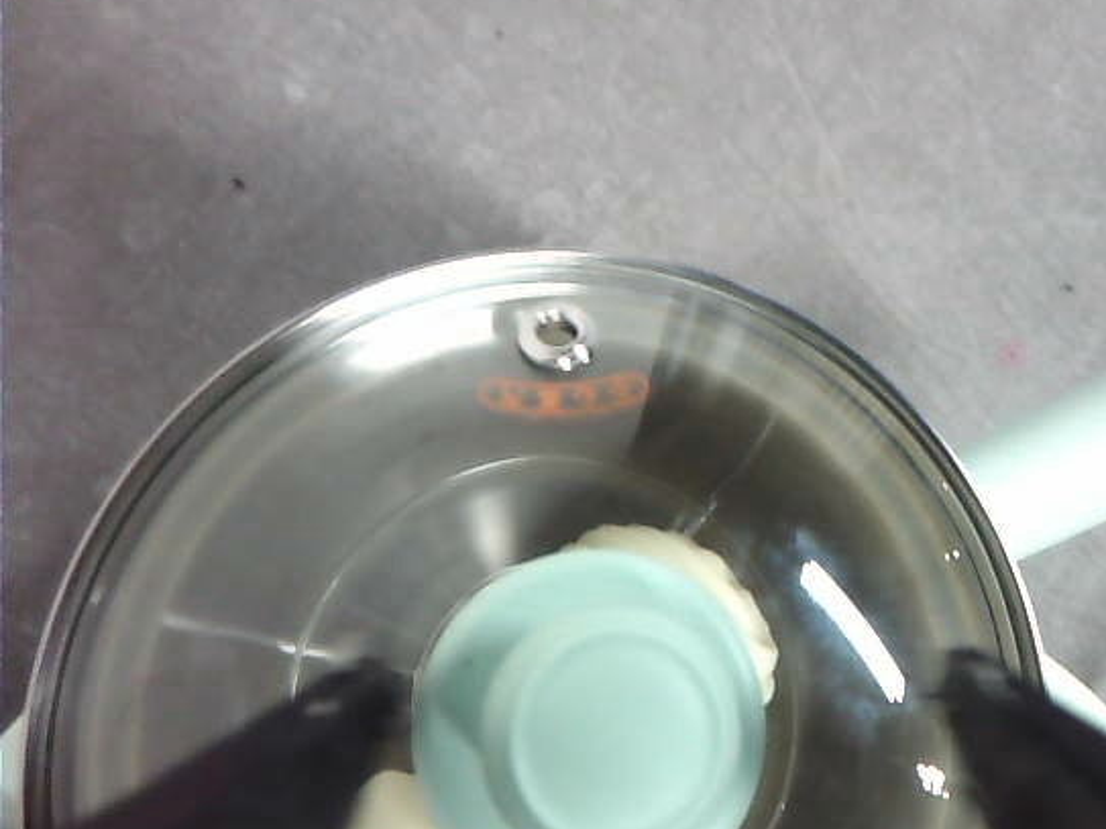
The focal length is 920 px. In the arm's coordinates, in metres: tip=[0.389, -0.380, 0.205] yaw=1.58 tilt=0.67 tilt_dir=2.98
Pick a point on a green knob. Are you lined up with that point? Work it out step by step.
Green knob: pixel (601, 726)
Spot straight below the gripper: (674, 681)
Offset right in the image ≈ -0.011 m
Offset up in the image ≈ -0.006 m
Image right, in the arm's axes = (cos(yaw), sin(yaw)) = (cos(1.58), sin(1.58)) = (-0.009, 1.000)
Image up, in the arm's axes = (-sin(yaw), cos(yaw)) = (-1.000, -0.009)
Move = offset right × image right + offset up × image up = -0.011 × (-0.009, 1.000) + (-0.006) × (-1.000, -0.009) = (0.006, -0.011) m
New position = tip + move = (0.389, -0.380) + (0.006, -0.011) = (0.395, -0.391) m
Length of the move = √(0.006² + (-0.011)²) = 0.013 m
Lined up (within 0.02 m)? 0.013 < 0.02, so yes
